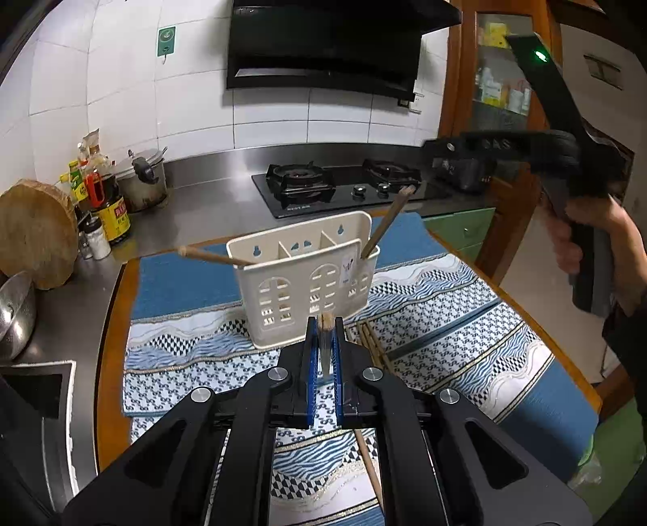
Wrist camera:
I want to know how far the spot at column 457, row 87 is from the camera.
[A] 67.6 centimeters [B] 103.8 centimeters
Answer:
B
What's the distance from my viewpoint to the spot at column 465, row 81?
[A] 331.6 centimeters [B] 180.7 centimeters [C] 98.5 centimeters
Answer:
C
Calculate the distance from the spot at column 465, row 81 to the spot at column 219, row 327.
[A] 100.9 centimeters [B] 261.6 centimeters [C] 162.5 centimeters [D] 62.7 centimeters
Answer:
C
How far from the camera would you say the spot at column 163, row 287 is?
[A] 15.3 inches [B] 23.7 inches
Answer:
A
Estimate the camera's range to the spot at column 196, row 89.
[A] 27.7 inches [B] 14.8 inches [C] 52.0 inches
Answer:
A
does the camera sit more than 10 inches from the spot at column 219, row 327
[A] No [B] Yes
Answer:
B
